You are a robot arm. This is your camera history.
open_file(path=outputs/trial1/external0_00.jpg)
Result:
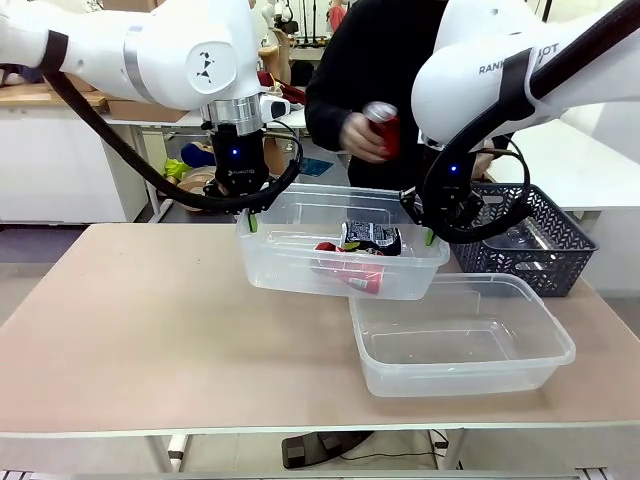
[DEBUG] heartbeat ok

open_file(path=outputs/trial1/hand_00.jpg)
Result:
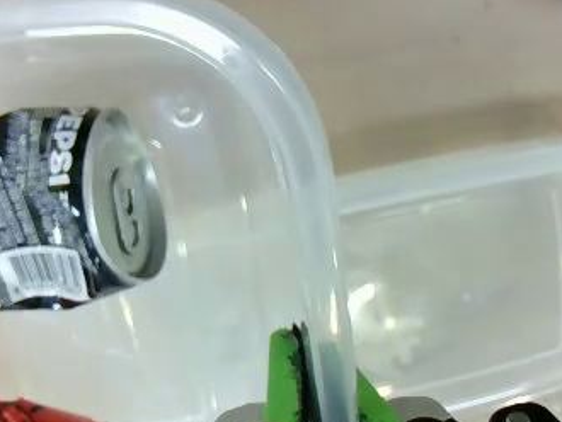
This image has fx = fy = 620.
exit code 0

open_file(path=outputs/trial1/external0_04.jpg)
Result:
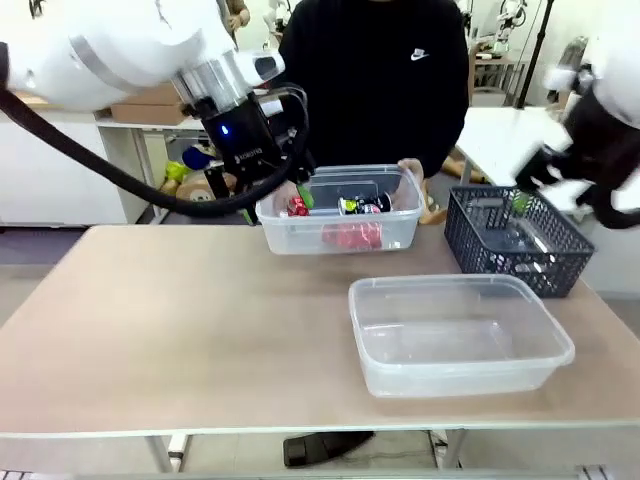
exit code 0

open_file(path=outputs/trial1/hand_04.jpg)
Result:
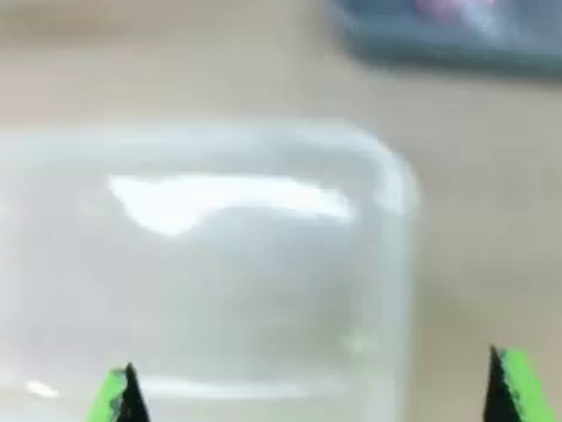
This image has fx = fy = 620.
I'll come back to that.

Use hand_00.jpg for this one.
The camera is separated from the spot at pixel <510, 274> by 13.5 inches.
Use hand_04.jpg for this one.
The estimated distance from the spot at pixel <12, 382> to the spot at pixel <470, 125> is 15.5 inches.
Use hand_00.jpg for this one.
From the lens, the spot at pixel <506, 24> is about 11.8 inches away.
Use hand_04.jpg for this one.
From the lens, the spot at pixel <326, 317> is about 16.6 inches away.
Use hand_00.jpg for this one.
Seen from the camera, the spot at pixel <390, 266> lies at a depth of 13.4 inches.
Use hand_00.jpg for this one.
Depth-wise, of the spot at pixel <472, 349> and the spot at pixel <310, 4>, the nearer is the spot at pixel <310, 4>.
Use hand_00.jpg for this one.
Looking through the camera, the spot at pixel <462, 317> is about 13.8 inches away.
